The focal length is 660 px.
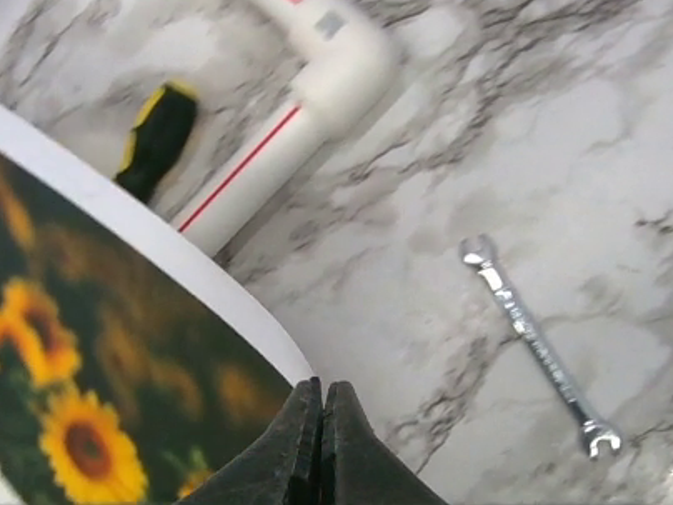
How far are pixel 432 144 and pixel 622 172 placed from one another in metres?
0.08

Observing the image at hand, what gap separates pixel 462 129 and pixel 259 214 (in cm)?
10.3

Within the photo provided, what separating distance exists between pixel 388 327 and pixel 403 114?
10.0cm

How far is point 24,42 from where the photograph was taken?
1.204 ft

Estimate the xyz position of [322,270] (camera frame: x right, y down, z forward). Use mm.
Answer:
(-6, 9, 303)

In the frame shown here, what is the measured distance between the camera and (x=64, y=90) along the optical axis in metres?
0.35

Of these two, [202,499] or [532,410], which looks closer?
[202,499]

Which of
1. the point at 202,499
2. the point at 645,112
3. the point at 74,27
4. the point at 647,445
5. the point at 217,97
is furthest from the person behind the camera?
the point at 74,27

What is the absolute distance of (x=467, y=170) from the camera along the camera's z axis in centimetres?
29.8

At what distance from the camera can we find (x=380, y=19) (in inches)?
12.68

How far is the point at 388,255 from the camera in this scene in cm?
29.8

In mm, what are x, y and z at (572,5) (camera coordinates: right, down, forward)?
(107, -111, 303)

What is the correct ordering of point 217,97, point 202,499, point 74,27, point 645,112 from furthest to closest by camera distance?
1. point 74,27
2. point 217,97
3. point 645,112
4. point 202,499

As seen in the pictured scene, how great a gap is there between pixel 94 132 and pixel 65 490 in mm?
180

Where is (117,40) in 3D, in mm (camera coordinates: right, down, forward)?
(-114, -110, 354)

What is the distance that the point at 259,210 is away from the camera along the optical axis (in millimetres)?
305

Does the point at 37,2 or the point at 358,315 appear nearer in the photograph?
the point at 358,315

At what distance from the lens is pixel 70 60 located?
0.36 meters

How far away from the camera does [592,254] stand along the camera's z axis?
278 millimetres

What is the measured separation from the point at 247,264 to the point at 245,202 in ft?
0.11

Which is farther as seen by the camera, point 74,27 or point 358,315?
point 74,27

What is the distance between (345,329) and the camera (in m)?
0.29

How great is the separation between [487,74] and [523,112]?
0.03 metres
